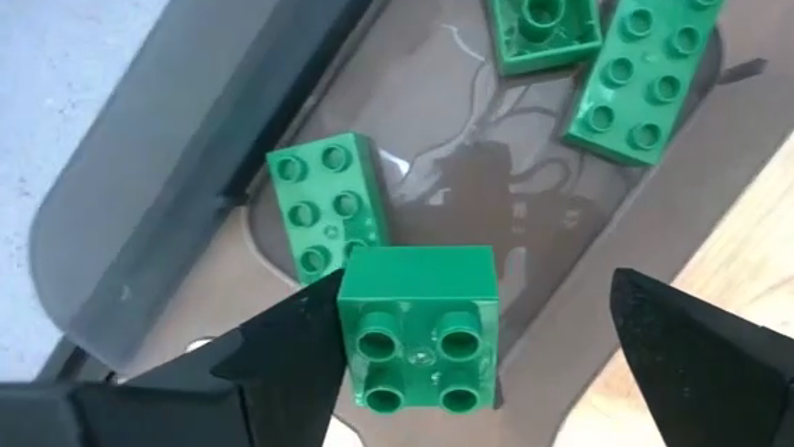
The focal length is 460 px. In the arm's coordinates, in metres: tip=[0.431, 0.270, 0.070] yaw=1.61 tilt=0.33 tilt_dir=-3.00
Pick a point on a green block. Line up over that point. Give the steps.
Green block: at (419, 346)
Spot straight below the gripper: (488, 296)
Error right in the picture: about -0.015 m
Error up in the picture: about -0.007 m
Picture right, in the arm's axes = (cos(yaw), sin(yaw)) = (cos(1.61), sin(1.61)) = (-0.039, 0.999)
Picture up, in the arm's axes = (-sin(yaw), cos(yaw)) = (-0.999, -0.039)
Move = error right * picture right + error up * picture up = -0.015 * (-0.039, 0.999) + (-0.007) * (-0.999, -0.039) = (0.008, -0.015) m
Goal = tip + move = (0.431, 0.270) + (0.008, -0.015) = (0.439, 0.255) m
Length of the move = sqrt(0.008^2 + (-0.015)^2) = 0.017 m
Lined up before the move (within 0.02 m)? 0.017 < 0.02, so yes
